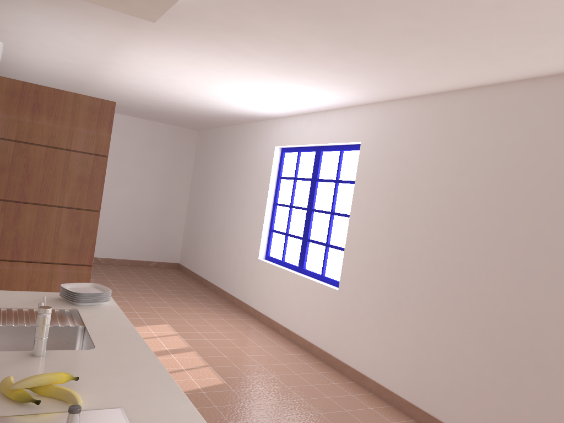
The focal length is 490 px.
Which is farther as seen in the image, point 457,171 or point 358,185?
point 358,185

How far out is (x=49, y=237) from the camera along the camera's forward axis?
3396 millimetres

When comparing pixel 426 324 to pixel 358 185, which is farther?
pixel 358 185

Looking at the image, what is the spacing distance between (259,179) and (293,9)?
12.7 feet

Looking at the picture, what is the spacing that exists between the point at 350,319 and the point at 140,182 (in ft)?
16.8

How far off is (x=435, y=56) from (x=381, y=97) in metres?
1.24

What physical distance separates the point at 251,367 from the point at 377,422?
1207 mm

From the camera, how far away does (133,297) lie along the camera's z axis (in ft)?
20.2

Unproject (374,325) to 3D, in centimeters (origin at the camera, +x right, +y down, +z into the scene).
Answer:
(79, 97, 418)

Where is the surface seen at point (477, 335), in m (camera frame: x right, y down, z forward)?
(1.32, 0.83, 3.29)

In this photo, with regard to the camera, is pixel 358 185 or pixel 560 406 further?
pixel 358 185

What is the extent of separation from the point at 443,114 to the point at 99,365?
3092 millimetres

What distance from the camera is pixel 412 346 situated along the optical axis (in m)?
3.78

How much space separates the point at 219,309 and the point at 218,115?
2581 millimetres

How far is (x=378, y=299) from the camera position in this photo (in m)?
4.18

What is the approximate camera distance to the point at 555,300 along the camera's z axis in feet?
9.41

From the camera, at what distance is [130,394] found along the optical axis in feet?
5.01

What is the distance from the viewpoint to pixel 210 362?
13.9 ft

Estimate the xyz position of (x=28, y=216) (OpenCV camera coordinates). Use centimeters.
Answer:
(-172, 3, 332)

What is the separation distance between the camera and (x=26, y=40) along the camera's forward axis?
4154mm

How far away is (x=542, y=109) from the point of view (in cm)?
309

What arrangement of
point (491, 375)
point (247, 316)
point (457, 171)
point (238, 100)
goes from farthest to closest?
1. point (247, 316)
2. point (238, 100)
3. point (457, 171)
4. point (491, 375)

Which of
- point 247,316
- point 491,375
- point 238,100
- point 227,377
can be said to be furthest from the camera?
point 247,316
